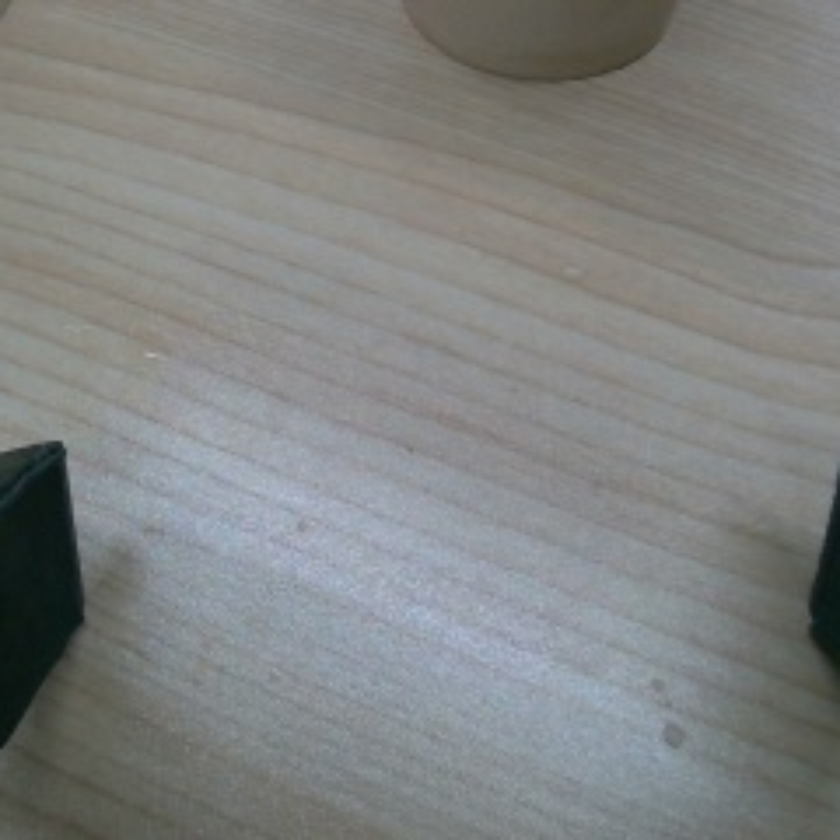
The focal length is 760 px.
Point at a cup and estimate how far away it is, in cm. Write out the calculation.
Position in the image: (523, 40)
Edges: (432, 40), (659, 40)
Span in pixels = 659 - 432 = 227 px
True span ≈ 4.2 cm
Distance from the camera = focal length · true span / span in pixels = 760 · 4.2 / 227 = 14.1 cm
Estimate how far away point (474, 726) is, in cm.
9.2
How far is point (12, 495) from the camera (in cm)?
7.2
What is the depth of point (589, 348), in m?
0.114
